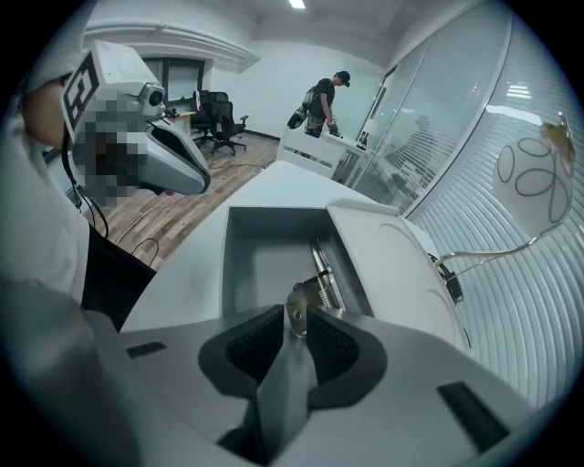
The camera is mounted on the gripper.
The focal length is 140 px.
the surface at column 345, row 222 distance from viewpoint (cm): 14
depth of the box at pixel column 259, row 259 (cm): 16
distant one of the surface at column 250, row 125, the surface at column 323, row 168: surface at column 250, row 125
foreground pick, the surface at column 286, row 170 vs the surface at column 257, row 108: surface at column 286, row 170
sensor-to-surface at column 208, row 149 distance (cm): 205
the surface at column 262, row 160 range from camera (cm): 214
